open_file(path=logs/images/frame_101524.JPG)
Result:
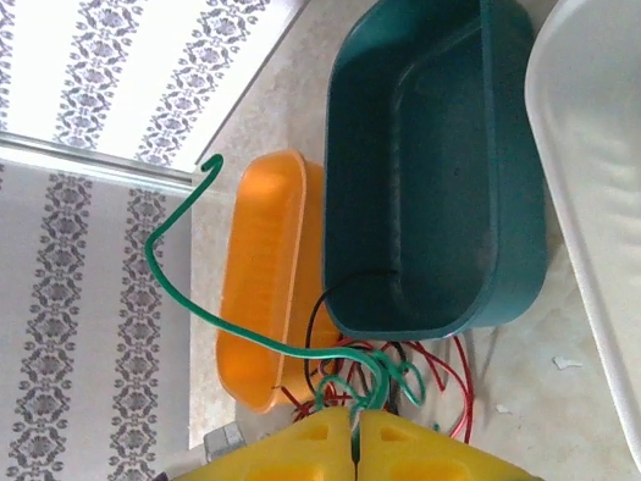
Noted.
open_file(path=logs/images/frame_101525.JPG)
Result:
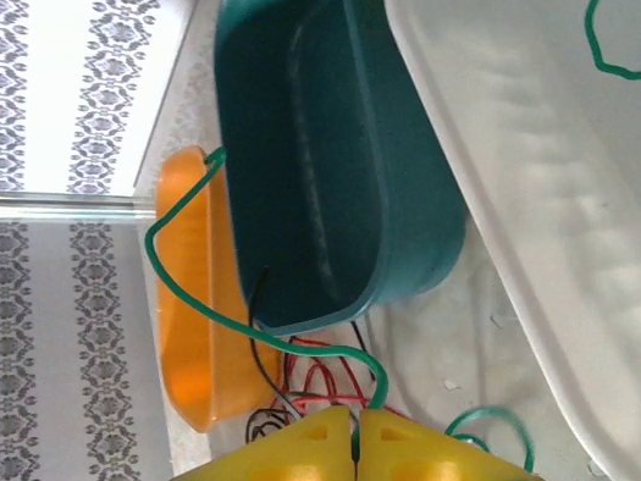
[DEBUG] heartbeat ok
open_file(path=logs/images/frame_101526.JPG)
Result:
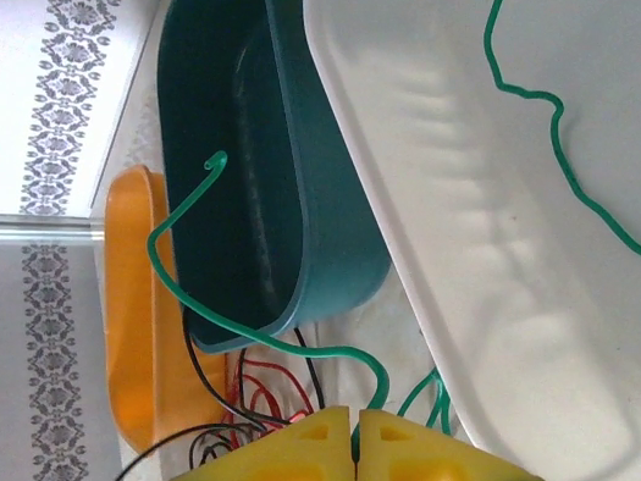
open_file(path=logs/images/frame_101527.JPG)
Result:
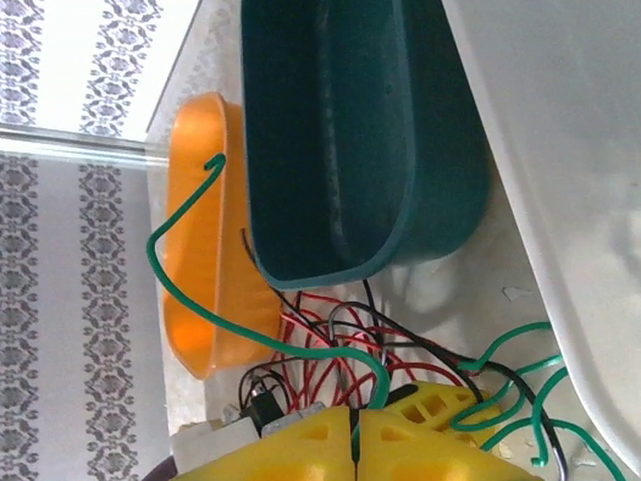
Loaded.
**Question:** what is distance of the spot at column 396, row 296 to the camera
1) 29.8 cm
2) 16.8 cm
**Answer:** 1

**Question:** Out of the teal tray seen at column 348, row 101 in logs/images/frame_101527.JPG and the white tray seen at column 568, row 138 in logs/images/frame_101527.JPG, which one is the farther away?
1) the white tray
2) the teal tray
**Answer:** 2

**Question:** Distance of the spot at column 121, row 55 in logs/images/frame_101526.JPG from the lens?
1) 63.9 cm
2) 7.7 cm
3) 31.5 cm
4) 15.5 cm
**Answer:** 1

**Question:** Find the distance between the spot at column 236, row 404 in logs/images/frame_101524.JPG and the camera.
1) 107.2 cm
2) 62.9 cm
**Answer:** 2

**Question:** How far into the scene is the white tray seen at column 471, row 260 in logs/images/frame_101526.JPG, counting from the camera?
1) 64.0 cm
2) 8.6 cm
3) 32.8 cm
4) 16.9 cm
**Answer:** 4

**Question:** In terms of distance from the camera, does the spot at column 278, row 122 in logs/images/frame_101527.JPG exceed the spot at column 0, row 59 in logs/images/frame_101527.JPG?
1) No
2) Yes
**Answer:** 1

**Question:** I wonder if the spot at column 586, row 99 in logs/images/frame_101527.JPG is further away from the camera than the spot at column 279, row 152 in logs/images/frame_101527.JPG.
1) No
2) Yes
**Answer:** 1

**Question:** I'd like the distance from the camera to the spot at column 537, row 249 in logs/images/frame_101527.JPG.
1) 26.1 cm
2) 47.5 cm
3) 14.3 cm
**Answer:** 3

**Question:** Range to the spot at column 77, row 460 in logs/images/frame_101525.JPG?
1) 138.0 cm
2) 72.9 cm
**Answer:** 2

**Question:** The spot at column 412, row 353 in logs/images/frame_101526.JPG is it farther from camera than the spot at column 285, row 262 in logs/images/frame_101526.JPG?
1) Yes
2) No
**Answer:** 2

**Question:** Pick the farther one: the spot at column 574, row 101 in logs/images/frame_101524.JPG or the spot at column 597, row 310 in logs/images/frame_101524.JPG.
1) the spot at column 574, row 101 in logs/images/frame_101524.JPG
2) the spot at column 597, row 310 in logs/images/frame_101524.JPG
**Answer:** 1

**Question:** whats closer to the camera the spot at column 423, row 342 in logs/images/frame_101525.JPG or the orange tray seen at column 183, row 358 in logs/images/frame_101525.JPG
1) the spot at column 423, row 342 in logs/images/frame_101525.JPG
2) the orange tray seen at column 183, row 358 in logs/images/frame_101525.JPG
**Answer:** 1

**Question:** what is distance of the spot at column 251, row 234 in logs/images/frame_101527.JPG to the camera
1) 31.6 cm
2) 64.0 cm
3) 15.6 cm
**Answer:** 1

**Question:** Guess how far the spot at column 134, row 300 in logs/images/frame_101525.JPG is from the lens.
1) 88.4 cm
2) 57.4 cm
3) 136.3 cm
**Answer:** 1

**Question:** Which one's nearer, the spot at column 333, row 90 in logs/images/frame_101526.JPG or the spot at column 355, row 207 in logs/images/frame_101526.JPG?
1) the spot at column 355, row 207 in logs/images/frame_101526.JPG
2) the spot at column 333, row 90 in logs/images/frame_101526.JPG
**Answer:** 2

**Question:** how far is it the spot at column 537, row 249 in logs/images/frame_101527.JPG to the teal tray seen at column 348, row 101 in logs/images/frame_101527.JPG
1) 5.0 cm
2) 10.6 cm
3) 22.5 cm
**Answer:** 3

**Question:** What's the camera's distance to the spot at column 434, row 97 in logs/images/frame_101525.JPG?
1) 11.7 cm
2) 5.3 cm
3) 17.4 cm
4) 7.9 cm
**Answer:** 3

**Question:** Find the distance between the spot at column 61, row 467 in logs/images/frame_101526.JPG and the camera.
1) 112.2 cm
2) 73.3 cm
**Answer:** 2

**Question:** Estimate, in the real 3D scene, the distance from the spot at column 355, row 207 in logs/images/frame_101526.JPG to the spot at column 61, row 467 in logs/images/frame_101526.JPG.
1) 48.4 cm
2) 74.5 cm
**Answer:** 2

